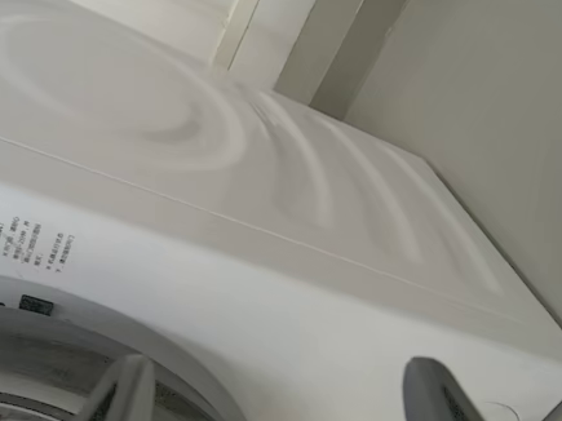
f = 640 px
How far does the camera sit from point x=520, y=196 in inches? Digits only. 29.2
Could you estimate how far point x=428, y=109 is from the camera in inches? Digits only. 39.1
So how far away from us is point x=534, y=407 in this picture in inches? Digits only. 21.5
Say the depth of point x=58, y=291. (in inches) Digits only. 16.1
